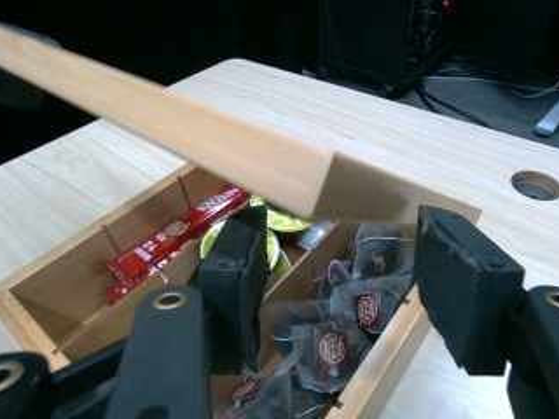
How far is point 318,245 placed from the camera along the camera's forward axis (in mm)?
253

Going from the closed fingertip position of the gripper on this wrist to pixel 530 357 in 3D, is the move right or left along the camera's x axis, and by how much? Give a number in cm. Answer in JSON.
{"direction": "right", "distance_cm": 2.4}

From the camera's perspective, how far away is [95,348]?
0.234 m

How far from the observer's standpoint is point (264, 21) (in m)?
1.697

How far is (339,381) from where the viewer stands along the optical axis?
7.70 inches

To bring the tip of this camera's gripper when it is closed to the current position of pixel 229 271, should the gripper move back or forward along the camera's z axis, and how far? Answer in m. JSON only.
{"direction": "back", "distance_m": 0.044}

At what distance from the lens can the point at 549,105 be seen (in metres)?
1.633

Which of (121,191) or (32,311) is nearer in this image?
(32,311)

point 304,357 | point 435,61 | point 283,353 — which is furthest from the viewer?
point 435,61

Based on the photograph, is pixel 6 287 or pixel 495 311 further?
pixel 6 287

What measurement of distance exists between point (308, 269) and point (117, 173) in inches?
12.32

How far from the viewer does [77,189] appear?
0.453 meters

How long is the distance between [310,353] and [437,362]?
0.114m

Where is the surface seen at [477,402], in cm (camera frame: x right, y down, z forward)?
(12.9, 12.6, 23.6)

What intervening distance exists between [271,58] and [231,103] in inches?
53.28

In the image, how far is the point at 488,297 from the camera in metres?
0.067

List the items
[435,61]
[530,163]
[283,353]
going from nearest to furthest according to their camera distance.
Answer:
[283,353]
[530,163]
[435,61]

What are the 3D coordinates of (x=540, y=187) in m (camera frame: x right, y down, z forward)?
(0.290, -0.024, 0.398)

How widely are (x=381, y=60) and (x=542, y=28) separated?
2.090ft

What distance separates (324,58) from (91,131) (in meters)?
1.530

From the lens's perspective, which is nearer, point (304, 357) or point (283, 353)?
point (304, 357)

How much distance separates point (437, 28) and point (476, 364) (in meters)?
2.175

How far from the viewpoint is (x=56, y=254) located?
0.273 meters

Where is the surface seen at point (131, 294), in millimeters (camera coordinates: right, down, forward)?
(-89, 52, 239)

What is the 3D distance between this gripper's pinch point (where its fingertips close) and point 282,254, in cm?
15.7

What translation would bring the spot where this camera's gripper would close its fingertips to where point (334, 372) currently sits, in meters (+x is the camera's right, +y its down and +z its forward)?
(0.011, 0.078, 0.083)

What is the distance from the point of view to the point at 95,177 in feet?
1.538
